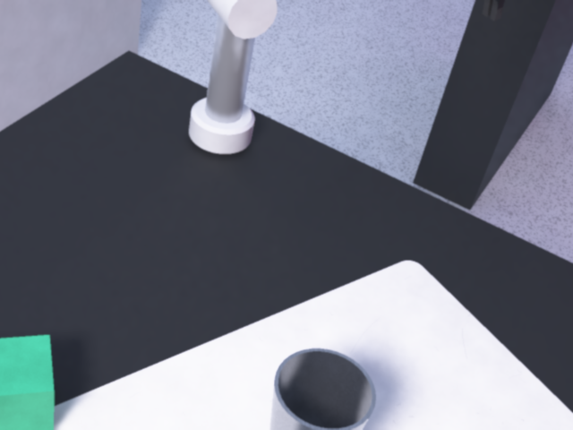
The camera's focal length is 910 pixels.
Of the surface at x=327, y=425 and the surface at x=242, y=55, the one sitting further away is the surface at x=242, y=55.
The distance from the camera to the surface at x=239, y=135 is 1007mm.
Measured in 3D, the distance from the surface at x=239, y=135 to the surface at x=533, y=408 is 421mm.
The front-to-back separation from the surface at x=533, y=408 back to the surface at x=138, y=178 is 143mm.
The picture puts the surface at x=214, y=66 at a depth of 969mm.
The straight-line distance between the surface at x=126, y=196 and the surface at x=327, y=425 is 349mm.
